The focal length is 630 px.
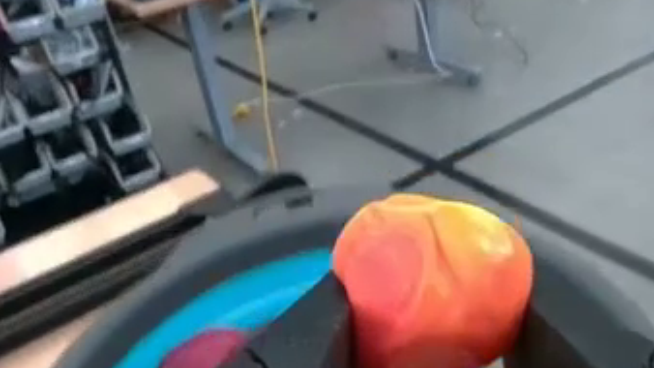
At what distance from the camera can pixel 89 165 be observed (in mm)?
2229

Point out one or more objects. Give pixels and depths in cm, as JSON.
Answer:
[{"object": "small orange-red fruit", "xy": [430, 297], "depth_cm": 8.8}]

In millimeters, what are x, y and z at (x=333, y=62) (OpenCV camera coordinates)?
(43, -683, 3554)

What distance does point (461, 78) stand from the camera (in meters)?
3.076

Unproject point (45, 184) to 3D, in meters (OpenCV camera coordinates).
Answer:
(-0.950, 0.004, 2.169)

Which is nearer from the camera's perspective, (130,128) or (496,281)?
(496,281)

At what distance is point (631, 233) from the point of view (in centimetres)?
187.5

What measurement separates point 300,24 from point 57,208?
2482 millimetres

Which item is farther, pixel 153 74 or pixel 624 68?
pixel 153 74

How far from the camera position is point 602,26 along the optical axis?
11.054 ft

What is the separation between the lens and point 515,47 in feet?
10.941

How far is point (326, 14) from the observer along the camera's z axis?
4.368 meters

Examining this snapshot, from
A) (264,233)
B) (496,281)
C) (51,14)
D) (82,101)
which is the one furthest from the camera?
(82,101)

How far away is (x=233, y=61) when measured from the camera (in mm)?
3836

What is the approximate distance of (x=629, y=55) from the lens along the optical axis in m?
2.989

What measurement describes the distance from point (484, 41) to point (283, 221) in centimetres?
342.1

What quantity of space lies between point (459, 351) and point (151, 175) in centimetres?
236.5

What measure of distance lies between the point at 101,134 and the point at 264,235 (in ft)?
6.911
